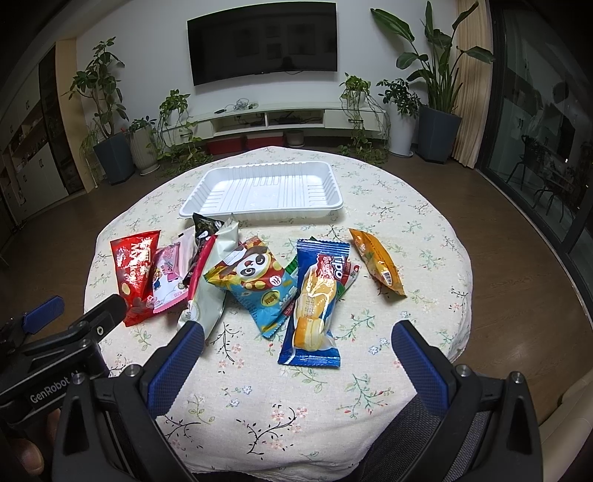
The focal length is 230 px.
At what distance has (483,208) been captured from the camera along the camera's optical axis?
51.58 inches

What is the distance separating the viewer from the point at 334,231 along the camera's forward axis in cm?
34.5

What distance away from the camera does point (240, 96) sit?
171.3 cm

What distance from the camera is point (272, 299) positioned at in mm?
226

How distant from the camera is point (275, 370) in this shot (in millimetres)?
197

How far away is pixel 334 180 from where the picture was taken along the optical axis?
404 mm

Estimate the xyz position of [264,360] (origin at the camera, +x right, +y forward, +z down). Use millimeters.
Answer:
(-31, 206, 102)

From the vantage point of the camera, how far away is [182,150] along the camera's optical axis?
1.759m

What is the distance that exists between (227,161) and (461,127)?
2395mm

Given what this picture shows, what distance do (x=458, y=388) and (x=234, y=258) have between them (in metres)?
0.228

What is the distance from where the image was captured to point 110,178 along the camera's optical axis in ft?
5.701

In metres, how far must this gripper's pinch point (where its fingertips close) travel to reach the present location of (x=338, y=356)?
0.100

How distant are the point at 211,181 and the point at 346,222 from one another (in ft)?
1.027

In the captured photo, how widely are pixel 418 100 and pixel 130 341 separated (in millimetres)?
2349

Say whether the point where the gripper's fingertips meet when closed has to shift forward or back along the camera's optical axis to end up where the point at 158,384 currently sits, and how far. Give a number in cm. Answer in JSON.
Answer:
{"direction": "back", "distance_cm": 7.1}

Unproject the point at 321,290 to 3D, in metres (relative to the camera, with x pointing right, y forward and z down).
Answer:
(0.024, 0.218, 0.033)

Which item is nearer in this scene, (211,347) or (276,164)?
(211,347)

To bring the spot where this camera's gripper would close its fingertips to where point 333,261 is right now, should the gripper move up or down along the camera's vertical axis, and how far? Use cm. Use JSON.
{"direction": "up", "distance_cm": 3.2}

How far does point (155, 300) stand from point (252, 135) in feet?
6.659

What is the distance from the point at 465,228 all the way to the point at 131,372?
62.07 inches

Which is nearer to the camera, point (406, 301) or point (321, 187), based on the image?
point (406, 301)

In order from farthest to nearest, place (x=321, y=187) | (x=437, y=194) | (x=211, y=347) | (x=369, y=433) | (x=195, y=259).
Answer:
1. (x=437, y=194)
2. (x=321, y=187)
3. (x=195, y=259)
4. (x=211, y=347)
5. (x=369, y=433)

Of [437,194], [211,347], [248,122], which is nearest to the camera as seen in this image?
[211,347]

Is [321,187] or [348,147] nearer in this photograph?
[321,187]

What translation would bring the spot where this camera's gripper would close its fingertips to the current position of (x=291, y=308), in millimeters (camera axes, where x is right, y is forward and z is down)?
(-7, 106, 18)

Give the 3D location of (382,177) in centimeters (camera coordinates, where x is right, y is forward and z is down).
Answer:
(20.0, 48.0, -18.5)

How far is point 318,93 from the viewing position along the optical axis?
173.0cm
